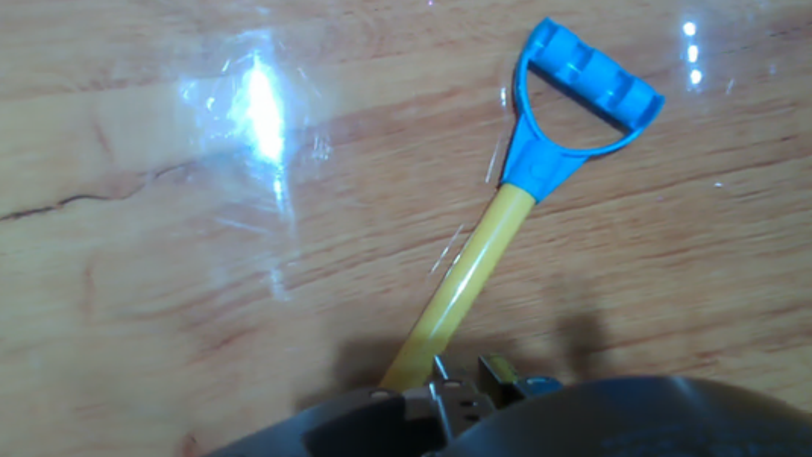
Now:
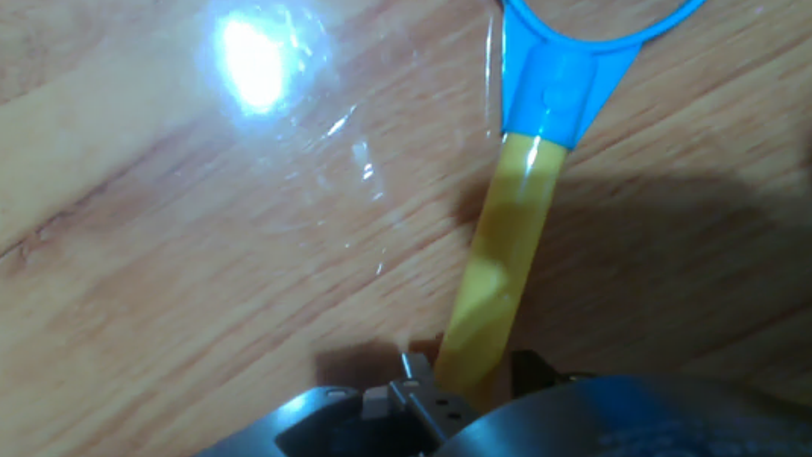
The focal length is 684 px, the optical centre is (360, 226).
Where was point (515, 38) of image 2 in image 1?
[522, 133]
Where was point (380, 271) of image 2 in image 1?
[403, 247]
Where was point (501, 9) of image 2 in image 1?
[517, 116]
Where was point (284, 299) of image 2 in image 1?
[340, 248]
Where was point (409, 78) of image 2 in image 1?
[453, 138]
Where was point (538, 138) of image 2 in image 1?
[522, 190]
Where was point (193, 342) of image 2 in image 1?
[275, 258]
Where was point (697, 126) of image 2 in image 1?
[606, 215]
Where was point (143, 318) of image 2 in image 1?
[248, 234]
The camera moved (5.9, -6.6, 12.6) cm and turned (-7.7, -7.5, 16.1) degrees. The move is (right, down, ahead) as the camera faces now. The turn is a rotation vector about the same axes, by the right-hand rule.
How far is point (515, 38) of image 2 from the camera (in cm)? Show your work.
Same point in image 1: (522, 133)
Lens distortion: small
Without the rotation = (522, 133) rotated by (7.7, 7.5, -16.1) degrees = (578, -25)
Shift in x = 578 - 515 = 63 px
Pixels from centre = 578 - 360 = 218 px
Depth = (focal length * move right - pixels from centre * move ahead) / shift = (684 * 5.9 - 218 * 12.6) / 63 = (4035.6 - 2746.8) / 63 = 1288.8 / 63 = 20.5 cm
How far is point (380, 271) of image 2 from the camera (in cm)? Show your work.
Same point in image 1: (403, 247)
Lens distortion: small
Without the rotation = (403, 247) rotated by (7.7, 7.5, -16.1) degrees = (485, 130)
Shift in y = 130 - 271 = -141 px
Pixels from centre = 130 - 226 = -96 px
Depth = (focal length * move down - pixels from centre * move ahead) / shift = (684 * (-6.6) - (-96) * 12.6) / (-141) = (-4514.4 - (-1209.6)) / (-141) = -3304.8 / (-141) = 23.4 cm
